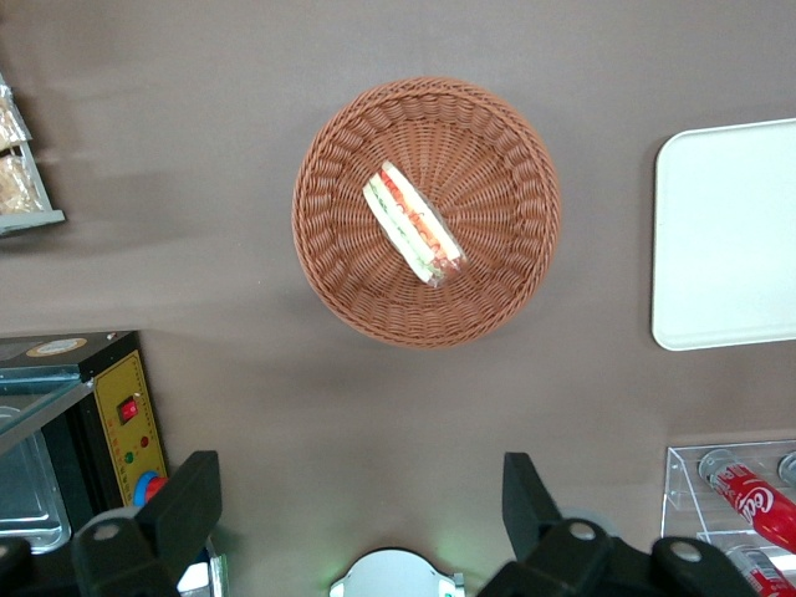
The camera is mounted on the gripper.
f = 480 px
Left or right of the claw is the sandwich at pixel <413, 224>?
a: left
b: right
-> b
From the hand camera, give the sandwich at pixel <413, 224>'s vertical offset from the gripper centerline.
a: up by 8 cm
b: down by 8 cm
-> a
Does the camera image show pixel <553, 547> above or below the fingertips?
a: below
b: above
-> a
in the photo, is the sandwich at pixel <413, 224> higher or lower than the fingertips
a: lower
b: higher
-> b
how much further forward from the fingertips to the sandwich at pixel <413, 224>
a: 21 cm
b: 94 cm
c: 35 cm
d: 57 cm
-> c
